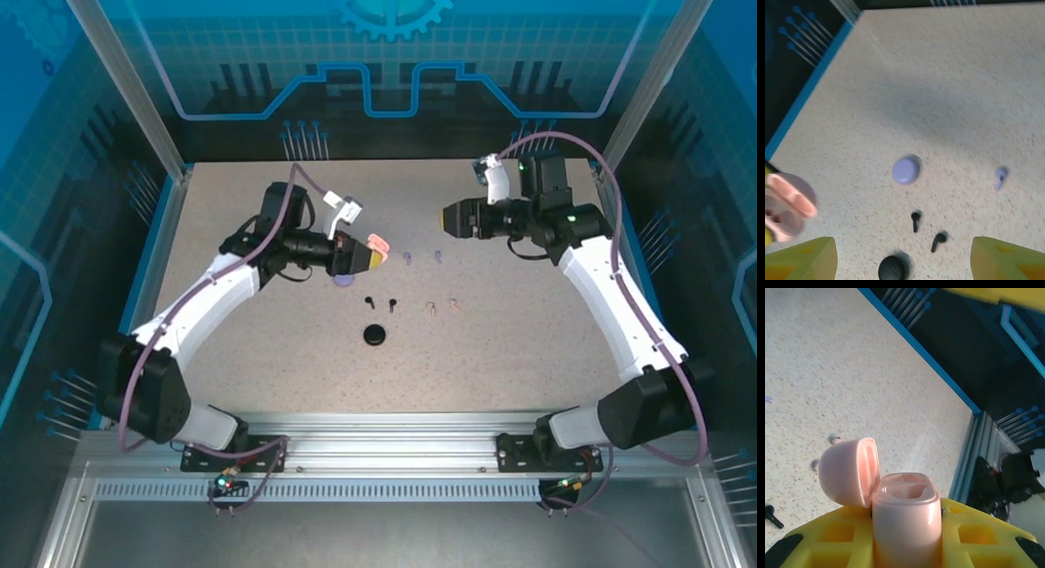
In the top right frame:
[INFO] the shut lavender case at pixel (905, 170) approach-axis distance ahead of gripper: 31 centimeters
